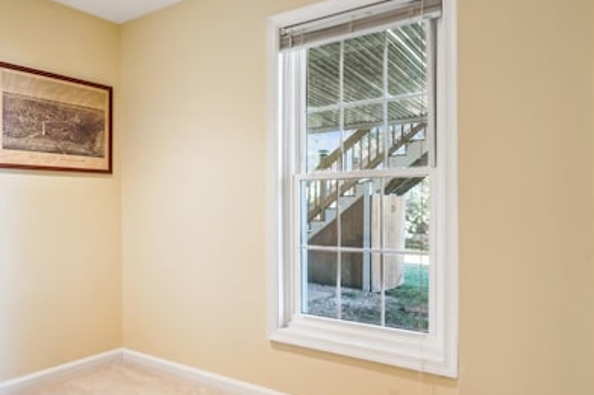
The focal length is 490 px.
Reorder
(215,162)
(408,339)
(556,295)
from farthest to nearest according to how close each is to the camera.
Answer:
(215,162) → (408,339) → (556,295)

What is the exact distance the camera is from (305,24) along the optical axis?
9.47ft

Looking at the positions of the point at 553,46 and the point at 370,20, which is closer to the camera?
the point at 553,46

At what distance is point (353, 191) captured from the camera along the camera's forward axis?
281 centimetres

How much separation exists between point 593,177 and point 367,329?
50.4 inches

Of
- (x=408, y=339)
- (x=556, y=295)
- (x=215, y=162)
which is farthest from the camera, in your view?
(x=215, y=162)

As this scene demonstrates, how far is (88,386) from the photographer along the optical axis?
309cm

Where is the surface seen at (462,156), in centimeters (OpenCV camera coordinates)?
(72, -18, 229)

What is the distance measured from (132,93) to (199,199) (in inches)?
41.3

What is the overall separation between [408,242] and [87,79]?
2478mm

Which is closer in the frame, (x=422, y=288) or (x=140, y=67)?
(x=422, y=288)

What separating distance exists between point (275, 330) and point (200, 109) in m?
1.51

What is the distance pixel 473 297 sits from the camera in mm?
2269

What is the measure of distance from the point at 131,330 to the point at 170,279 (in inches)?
23.8

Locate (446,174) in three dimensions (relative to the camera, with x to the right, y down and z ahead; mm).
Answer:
(692, -106, 2456)

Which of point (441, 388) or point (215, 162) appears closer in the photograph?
point (441, 388)

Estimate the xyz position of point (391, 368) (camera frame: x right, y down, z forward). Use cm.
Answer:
(46, 86, 255)

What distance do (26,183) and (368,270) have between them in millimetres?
2226

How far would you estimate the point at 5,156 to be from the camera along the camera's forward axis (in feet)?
9.48

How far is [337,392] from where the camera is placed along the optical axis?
2.70 m

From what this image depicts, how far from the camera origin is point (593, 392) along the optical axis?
2039 mm

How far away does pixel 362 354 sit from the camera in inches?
103

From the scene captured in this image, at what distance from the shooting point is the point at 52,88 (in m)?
3.15
